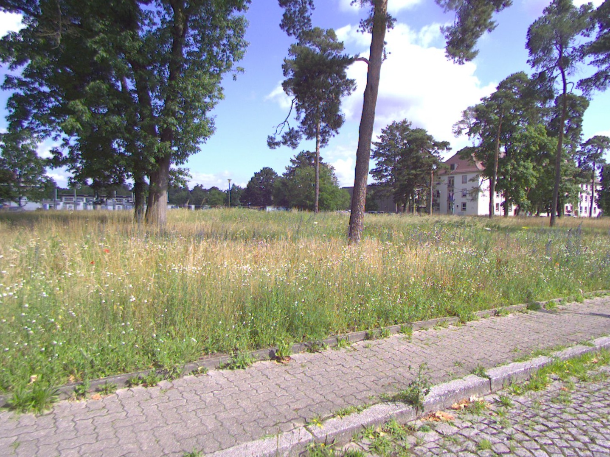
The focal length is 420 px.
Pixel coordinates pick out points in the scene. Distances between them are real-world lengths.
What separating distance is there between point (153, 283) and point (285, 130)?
1096 centimetres

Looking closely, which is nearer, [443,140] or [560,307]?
[560,307]

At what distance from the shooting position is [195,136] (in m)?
25.4

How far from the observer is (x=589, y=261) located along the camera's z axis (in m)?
8.67

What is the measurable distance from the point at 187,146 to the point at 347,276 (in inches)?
829

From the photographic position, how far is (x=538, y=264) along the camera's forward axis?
8.03m

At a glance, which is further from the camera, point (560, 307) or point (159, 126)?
point (159, 126)

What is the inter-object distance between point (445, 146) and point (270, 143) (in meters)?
55.8

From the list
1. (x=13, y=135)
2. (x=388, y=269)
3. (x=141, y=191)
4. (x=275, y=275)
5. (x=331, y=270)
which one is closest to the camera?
(x=275, y=275)

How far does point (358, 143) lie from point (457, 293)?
1027 cm

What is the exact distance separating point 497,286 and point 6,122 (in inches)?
1013

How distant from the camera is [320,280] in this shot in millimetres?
5675

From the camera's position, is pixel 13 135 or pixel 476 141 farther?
pixel 476 141

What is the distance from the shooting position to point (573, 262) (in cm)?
884

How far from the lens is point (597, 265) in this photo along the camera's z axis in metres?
8.81

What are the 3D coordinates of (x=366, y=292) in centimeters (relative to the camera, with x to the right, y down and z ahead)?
(79, 78, 540)

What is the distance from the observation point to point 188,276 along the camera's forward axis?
448cm

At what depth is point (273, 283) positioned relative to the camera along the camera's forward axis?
195 inches

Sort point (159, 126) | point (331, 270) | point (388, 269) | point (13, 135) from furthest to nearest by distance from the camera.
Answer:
point (159, 126), point (13, 135), point (388, 269), point (331, 270)

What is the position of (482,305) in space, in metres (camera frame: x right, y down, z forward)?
(2.57, 1.07, 6.23)

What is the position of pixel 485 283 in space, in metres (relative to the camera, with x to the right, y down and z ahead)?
(2.86, 0.84, 6.82)

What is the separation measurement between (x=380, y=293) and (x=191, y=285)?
250 cm

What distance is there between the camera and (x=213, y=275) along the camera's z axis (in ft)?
16.4
